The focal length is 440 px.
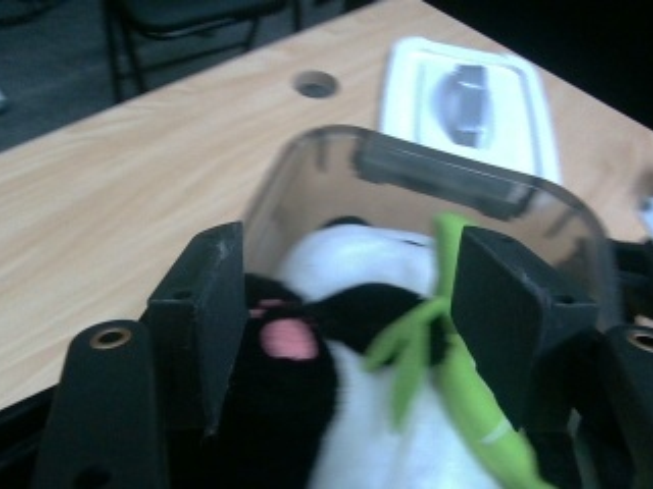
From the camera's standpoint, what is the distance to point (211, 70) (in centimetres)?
46.0

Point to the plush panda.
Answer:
(358, 306)

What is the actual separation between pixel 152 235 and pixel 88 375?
294 millimetres

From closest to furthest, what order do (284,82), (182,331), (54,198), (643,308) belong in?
(182,331) → (643,308) → (54,198) → (284,82)

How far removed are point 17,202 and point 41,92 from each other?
3.991 feet

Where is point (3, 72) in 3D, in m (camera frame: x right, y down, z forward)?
(-1.012, -0.540, 1.328)

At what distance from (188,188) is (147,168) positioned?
0.043 m

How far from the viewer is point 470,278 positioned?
98mm

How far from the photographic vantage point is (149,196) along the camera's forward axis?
355 mm

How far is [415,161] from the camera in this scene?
0.242m

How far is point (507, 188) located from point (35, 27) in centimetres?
181.4

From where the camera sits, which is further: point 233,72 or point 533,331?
point 233,72

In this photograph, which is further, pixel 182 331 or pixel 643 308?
pixel 643 308

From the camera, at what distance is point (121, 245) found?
0.325 metres

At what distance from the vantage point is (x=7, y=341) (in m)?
0.273

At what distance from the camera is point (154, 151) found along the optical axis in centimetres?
38.4

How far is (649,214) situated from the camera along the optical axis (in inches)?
8.87

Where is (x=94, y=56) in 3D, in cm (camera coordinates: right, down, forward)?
(-76.9, -62.7, 142.4)
